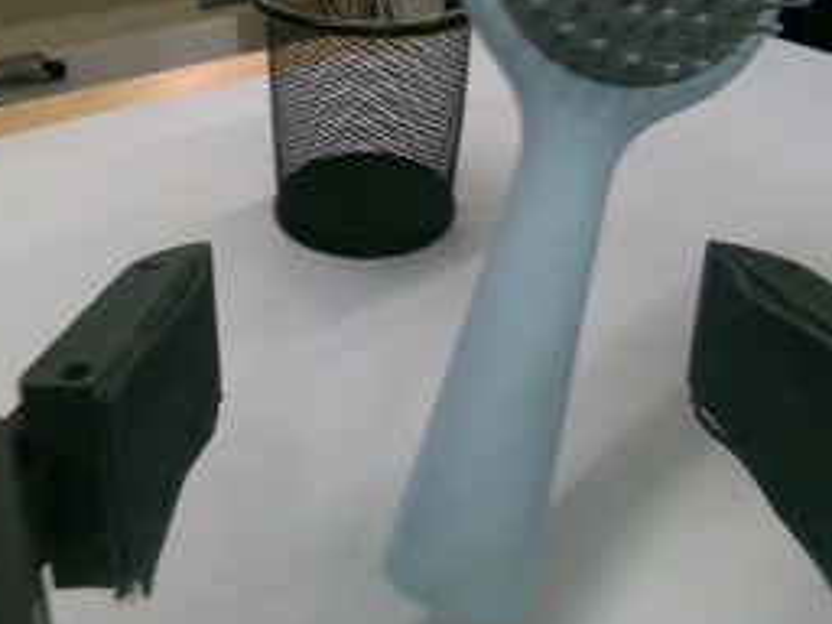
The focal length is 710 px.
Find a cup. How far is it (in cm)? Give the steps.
Location: (365, 102)
Edge pixels: (274, 120), (462, 100)
Apparent span = √((462 − 274)² + (120 − 100)²) = 189 px
Physical span ≈ 7.5 cm
Depth = focal length × physical span ÷ apparent span = 710 × 7.5 ÷ 189 = 28.2 cm
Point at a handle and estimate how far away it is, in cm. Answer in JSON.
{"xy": [528, 297], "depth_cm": 14.4}
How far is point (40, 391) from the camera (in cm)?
6.8
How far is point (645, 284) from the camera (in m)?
0.285
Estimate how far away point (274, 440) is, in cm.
21.5
